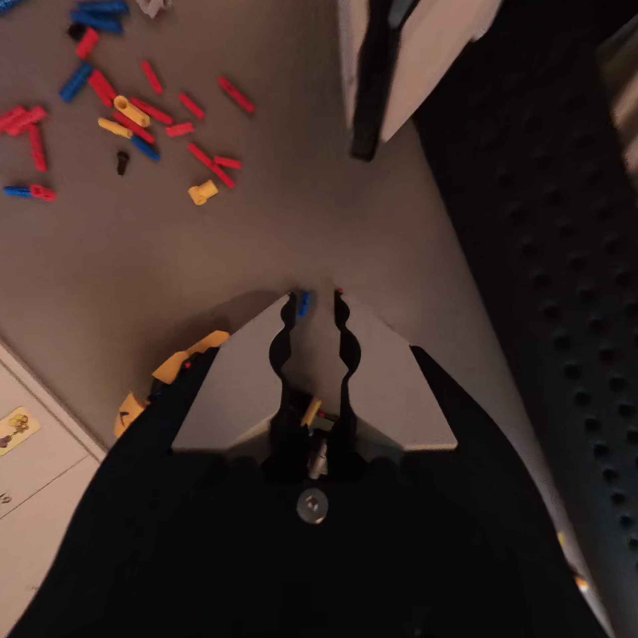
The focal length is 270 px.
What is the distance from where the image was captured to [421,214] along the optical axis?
0.575 ft

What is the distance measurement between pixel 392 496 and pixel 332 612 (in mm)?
19

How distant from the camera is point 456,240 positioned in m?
0.179

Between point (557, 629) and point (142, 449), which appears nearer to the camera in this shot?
point (557, 629)

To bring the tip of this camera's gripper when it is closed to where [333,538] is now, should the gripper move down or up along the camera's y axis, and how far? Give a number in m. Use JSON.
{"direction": "down", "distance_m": 0.052}

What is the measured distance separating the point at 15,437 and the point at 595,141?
40.4 cm

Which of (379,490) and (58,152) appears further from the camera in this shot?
(58,152)

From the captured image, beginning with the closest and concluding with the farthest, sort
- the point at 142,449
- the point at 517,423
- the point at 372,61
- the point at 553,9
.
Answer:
the point at 142,449
the point at 372,61
the point at 553,9
the point at 517,423

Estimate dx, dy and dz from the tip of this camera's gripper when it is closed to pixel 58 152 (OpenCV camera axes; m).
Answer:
(-0.152, -0.083, 0.004)

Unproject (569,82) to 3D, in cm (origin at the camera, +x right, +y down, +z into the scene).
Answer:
(14.1, -13.3, 15.1)

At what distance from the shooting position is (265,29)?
15.5 centimetres

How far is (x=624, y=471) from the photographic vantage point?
0.614 feet

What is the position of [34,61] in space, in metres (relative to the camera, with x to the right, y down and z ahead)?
(-0.158, -0.143, 0.149)

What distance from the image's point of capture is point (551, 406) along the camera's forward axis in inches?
7.21

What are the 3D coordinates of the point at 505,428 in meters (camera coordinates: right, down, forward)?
(0.140, 0.083, 0.201)

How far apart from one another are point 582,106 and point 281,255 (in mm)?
193

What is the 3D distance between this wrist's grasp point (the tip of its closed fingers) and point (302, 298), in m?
0.025

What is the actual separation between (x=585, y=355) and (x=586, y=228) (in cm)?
8.0

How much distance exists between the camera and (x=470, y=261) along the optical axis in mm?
178

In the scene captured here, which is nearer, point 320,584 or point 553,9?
point 320,584

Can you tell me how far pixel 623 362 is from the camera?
175 mm

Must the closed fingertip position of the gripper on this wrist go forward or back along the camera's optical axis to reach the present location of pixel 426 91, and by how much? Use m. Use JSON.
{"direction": "back", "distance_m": 0.062}

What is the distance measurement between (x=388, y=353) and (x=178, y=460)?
6.7 centimetres

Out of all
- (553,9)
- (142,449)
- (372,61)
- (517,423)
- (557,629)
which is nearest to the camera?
(557,629)

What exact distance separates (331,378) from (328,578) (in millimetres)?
146

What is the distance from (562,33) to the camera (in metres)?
0.147

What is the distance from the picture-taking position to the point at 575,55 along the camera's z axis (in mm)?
149
